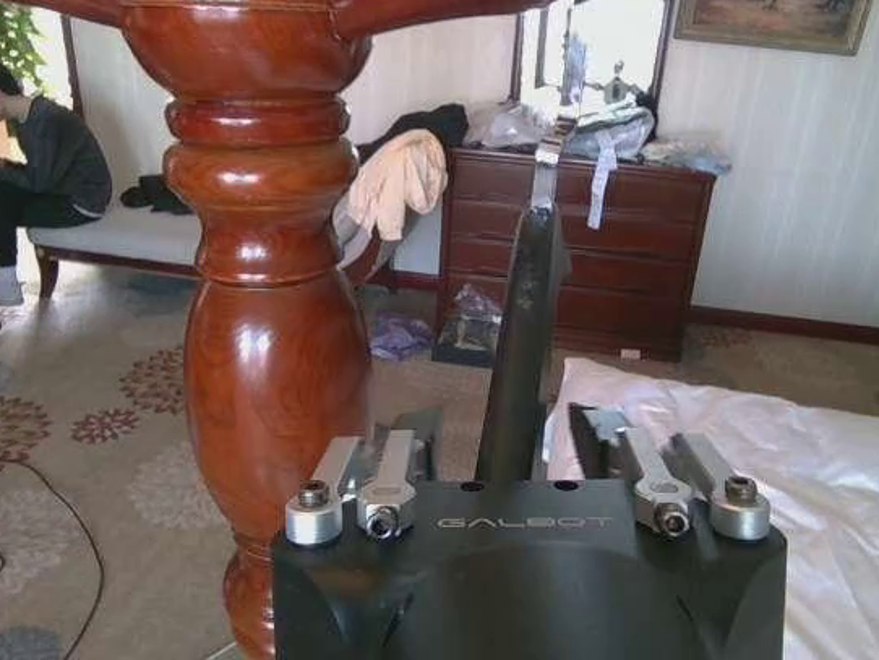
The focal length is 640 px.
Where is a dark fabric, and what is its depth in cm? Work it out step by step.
Position in the image: (67, 164)
Edge pixels: (47, 194), (74, 114)
Size in the image = sqrt((74 - 47)**2 + (194 - 114)**2) = 84 px
Actual size ~ 38.6 cm
Depth = focal length * actual size / size in the image = 640 * 38.6 / 84 = 294.1 cm
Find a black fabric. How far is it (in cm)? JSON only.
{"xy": [448, 124], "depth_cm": 284.6}
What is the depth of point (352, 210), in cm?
273.5
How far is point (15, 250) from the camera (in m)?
2.853
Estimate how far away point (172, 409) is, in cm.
233.9
